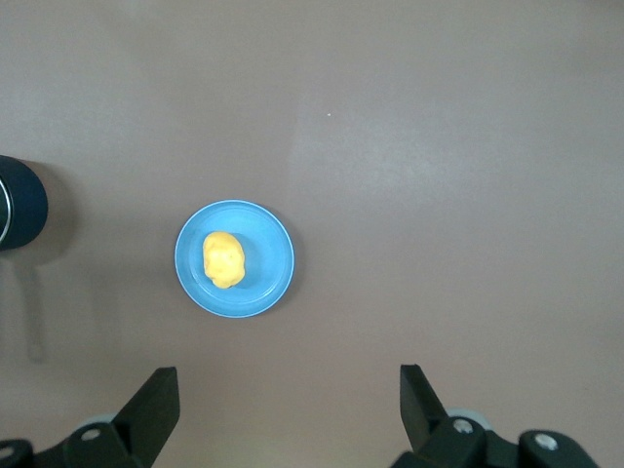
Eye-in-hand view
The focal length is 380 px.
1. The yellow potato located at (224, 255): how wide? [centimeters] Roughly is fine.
6cm.
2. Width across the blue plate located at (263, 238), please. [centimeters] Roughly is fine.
20cm.
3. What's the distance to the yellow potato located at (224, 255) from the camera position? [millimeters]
587mm.
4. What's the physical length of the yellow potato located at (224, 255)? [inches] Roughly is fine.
3in.
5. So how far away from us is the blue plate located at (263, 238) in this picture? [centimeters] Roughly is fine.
63cm.
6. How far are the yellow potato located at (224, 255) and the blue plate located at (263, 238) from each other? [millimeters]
74mm.
